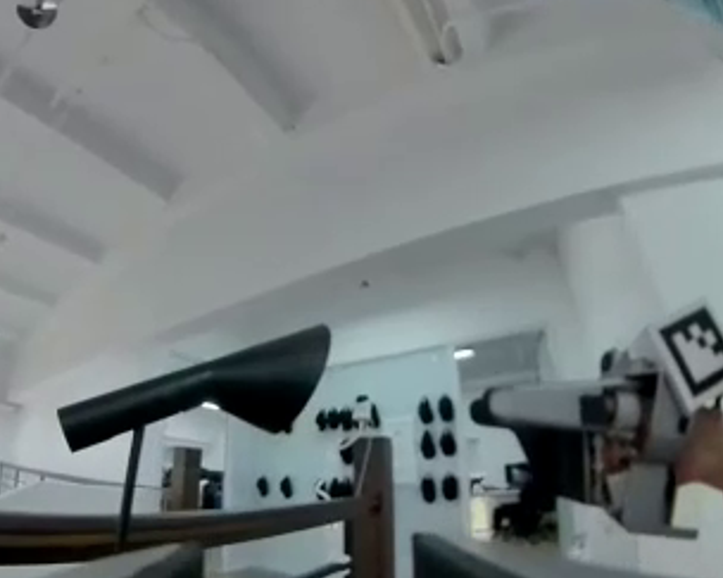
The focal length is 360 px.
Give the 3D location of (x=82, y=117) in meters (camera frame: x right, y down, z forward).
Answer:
(-2.357, -1.640, 2.548)

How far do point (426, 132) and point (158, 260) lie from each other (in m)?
2.675

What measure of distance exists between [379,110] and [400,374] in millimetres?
2548

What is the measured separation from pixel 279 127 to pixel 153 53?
3.664 ft

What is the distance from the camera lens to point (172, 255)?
3.105m

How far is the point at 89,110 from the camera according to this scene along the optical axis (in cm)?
251.9

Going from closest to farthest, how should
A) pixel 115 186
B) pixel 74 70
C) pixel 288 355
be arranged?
pixel 288 355, pixel 74 70, pixel 115 186

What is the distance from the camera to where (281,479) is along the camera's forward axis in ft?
12.366

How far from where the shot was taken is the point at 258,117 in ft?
9.375

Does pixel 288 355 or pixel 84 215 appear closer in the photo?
pixel 288 355

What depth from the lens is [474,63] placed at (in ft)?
7.628

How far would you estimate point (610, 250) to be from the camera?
1.944 meters

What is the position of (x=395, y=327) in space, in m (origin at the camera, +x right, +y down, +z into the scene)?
(0.393, 0.421, 4.049)

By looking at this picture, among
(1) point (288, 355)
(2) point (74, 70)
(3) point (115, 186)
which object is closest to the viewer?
(1) point (288, 355)

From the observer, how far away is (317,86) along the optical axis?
2.724m

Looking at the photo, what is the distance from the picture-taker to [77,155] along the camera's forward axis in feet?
9.180

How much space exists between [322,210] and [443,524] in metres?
2.972

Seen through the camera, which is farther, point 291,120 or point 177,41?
point 291,120

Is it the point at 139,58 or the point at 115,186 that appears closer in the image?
the point at 139,58

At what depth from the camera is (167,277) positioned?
2.990 m

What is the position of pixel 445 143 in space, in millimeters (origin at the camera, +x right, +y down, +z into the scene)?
(493, -844, 2088)

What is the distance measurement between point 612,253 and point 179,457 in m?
3.001

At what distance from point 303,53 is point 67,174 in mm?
2595
